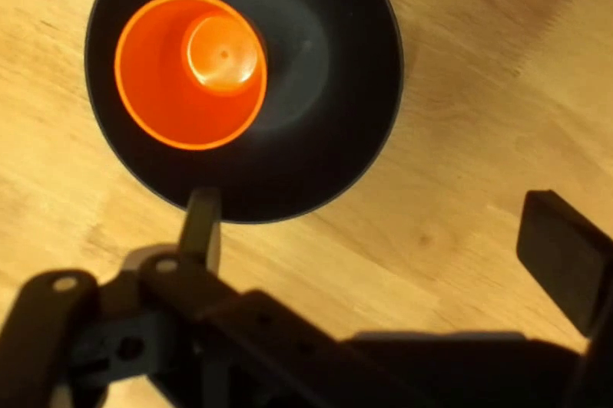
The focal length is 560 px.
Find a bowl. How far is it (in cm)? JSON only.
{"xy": [346, 63], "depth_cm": 34.1}
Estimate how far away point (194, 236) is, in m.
0.129
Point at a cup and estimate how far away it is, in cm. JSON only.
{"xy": [160, 83], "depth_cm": 33.1}
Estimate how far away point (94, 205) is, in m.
0.405
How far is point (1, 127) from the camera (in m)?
0.397
